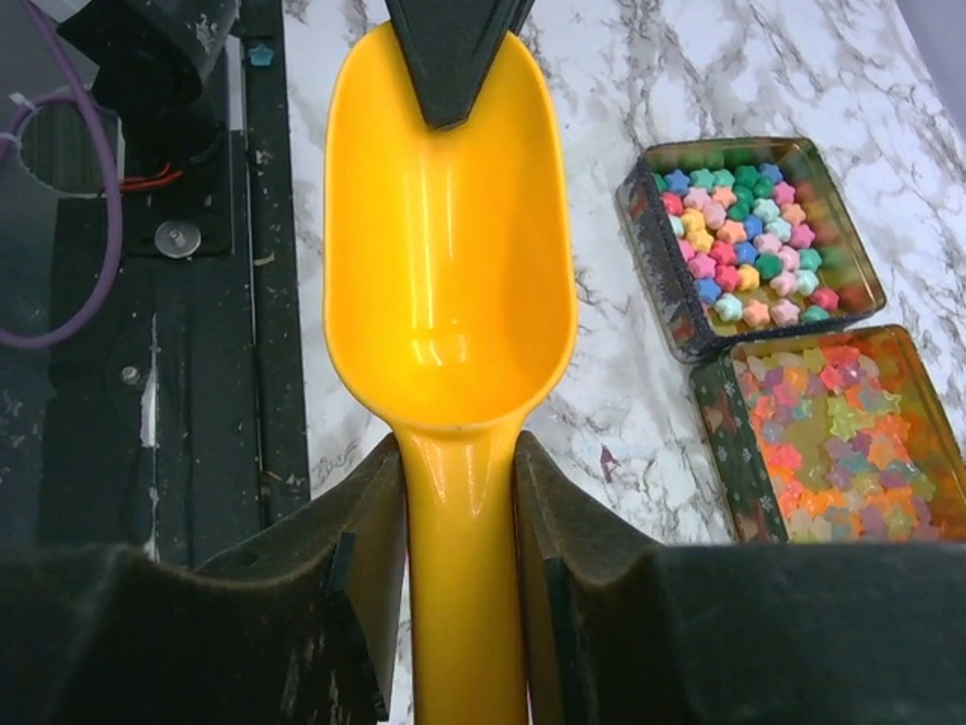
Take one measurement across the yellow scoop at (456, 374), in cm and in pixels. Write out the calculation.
Physical size ≈ 4.7 cm
Opposite edges: (340, 374), (560, 374)
Size in pixels = 560 - 340 = 220 px
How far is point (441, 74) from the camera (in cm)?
15.5
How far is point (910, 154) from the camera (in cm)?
61.7
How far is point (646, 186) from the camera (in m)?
0.467
